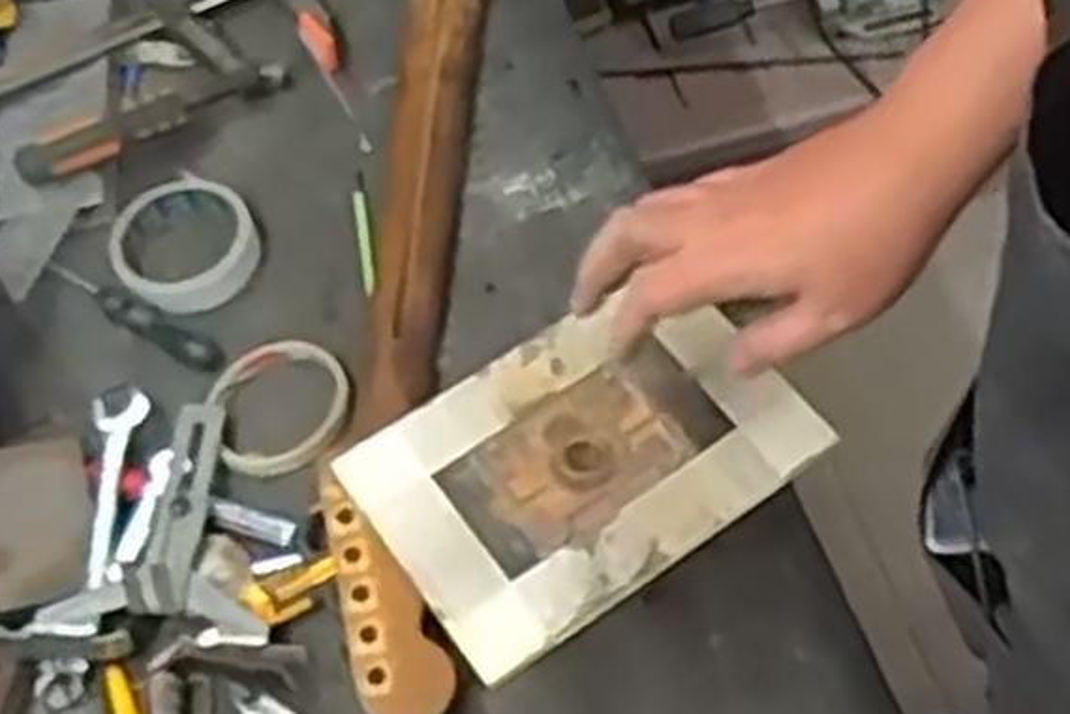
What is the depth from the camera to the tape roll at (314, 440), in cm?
86.8
